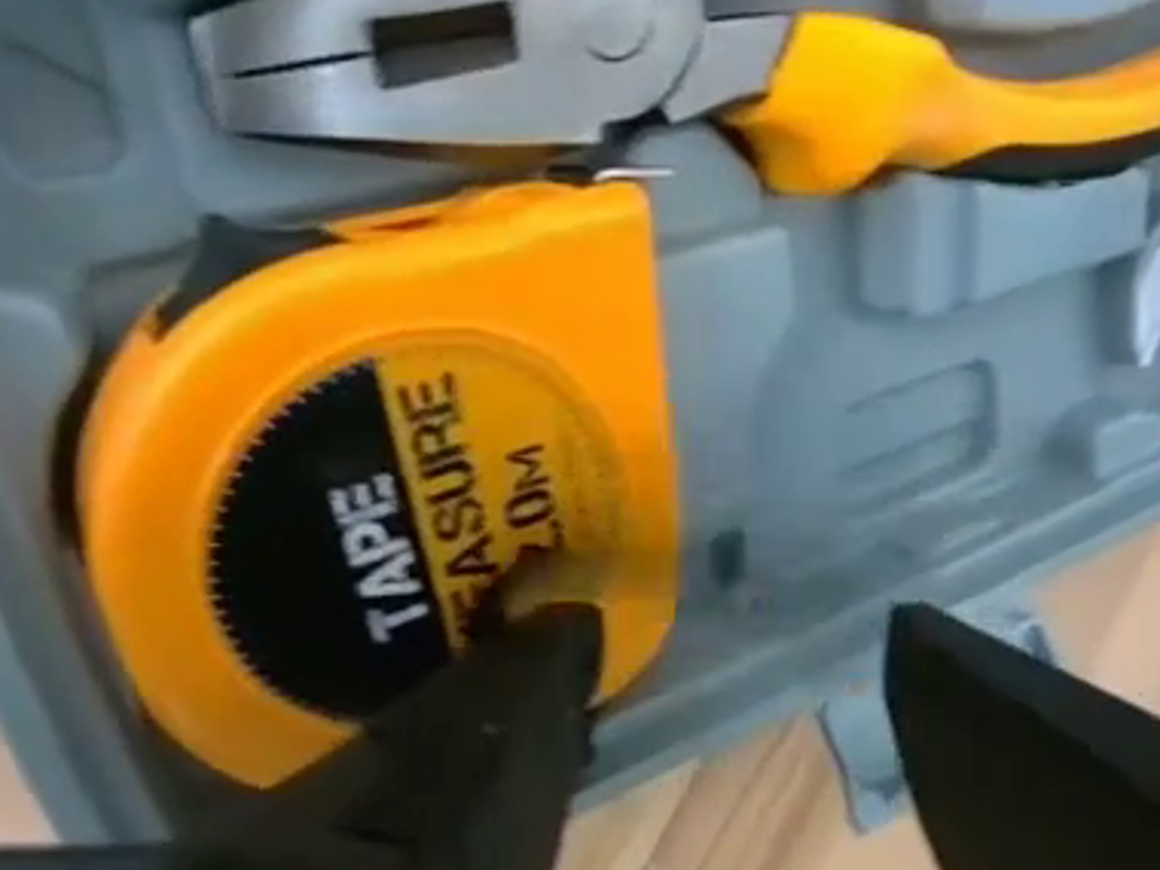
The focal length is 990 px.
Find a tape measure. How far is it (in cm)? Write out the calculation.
Location: (377, 428)
Opposite edges: (79, 529), (672, 446)
Size in the image = sqrt((672 - 79)**2 + (529 - 446)**2) = 599 px
Real size ~ 5.3 cm
Distance from the camera = focal length * real size / size in the image = 990 * 5.3 / 599 = 8.8 cm
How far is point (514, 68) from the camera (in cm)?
8.9
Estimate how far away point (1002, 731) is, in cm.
8.0
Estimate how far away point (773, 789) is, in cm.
16.5
